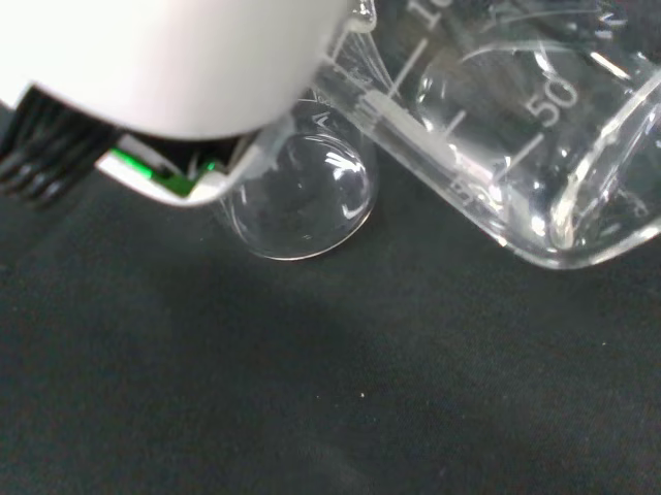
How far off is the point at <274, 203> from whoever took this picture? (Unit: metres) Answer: Roughly 0.236 metres from the viewpoint.
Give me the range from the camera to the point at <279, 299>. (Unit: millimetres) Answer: About 218 millimetres from the camera.
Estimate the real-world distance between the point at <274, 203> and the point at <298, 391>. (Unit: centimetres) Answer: ~7.3 centimetres
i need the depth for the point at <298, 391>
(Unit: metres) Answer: About 0.201 metres from the camera.
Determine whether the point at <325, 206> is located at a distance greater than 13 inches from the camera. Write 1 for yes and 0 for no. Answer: 0
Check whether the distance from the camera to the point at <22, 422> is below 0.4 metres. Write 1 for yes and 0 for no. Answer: 1
